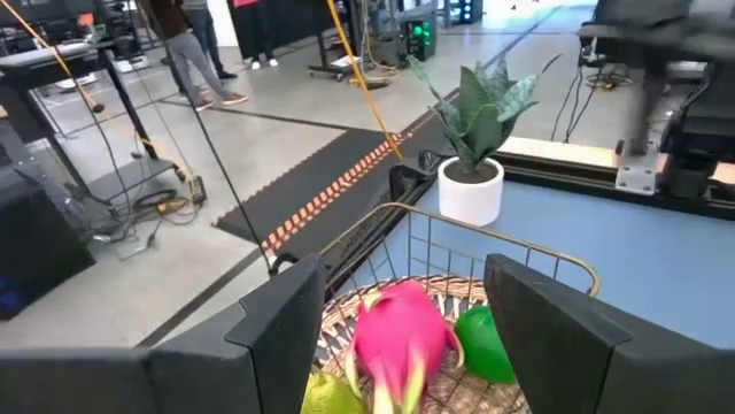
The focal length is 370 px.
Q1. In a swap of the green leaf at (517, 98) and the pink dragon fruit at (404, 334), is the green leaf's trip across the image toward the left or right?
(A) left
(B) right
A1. A

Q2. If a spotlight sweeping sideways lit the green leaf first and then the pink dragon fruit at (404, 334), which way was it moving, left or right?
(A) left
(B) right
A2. A

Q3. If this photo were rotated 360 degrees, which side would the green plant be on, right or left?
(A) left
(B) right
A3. B

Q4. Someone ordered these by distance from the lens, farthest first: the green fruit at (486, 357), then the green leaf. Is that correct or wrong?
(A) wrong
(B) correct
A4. A

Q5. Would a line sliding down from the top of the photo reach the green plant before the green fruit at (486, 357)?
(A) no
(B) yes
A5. B

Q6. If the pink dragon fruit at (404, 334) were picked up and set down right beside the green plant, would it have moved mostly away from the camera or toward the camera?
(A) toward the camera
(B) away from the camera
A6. B

